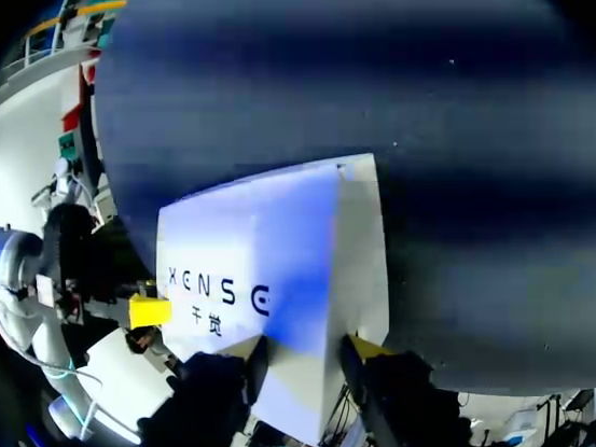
Please compare the spot at <318, 383> and the spot at <255, 194> and say which is nearer to the camera. Reply in plain English.

Should be the spot at <318, 383>.

How much distance lies between the spot at <425, 165> and the spot at <141, 156>, point to point? Reply in plain English.

Around 14.6 inches, point to point.

Give me the range from the camera to the spot at <425, 165>. Reply in plain English.

Maybe 4.2 inches.

distance from the spot at <424, 172> to the spot at <193, 255>? Reply in plain English.

About 6.4 inches.

What's the difference between how far the spot at <141, 156> is and how far the spot at <370, 310> is from the camera? Reply in plain English.

It's 6.9 inches deeper.

